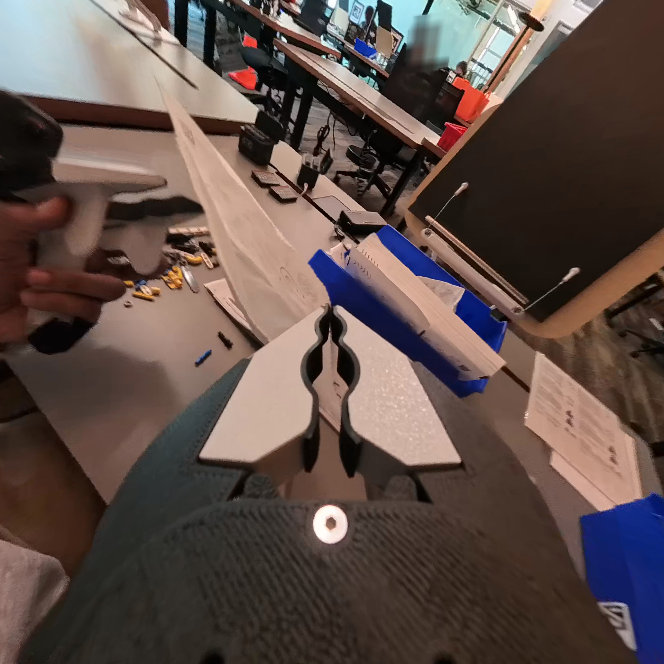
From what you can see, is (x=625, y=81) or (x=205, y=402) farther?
(x=625, y=81)

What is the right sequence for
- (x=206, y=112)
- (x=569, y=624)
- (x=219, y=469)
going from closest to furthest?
(x=569, y=624) → (x=219, y=469) → (x=206, y=112)

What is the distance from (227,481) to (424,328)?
1.024 ft

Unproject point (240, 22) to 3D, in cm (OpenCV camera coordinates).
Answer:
(-62.8, -211.7, 190.4)

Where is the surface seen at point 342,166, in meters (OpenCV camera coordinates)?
(0.110, -1.778, 2.993)

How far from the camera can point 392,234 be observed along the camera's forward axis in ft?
1.73

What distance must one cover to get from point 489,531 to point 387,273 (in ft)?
1.10

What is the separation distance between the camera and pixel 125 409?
0.879ft

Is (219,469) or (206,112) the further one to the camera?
(206,112)

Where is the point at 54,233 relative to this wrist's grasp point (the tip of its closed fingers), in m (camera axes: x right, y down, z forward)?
(-0.191, -0.054, 0.039)

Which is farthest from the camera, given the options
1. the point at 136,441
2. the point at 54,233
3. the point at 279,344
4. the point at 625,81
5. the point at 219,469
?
the point at 625,81

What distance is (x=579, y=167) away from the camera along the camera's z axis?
15.91 inches

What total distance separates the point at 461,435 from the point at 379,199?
3043mm

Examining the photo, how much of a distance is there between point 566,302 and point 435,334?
0.24m

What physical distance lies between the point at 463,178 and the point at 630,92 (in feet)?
0.73

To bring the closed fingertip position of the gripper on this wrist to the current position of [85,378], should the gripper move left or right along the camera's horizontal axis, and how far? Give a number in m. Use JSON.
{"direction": "left", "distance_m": 0.239}

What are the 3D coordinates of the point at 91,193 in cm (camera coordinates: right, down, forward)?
(-15.4, -8.9, 17.9)

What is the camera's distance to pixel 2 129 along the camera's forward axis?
21.1 cm

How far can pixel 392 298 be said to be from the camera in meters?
0.36

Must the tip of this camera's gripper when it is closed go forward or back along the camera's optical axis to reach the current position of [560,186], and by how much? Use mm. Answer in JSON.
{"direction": "forward", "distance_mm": 259}

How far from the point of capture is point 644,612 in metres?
0.29

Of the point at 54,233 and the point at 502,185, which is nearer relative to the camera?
the point at 54,233

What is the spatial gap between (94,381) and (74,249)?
0.492ft

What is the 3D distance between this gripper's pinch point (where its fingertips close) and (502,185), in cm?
44.9

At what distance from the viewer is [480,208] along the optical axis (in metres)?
0.45

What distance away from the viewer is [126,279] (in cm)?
24.8

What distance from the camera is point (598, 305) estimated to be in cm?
40.3
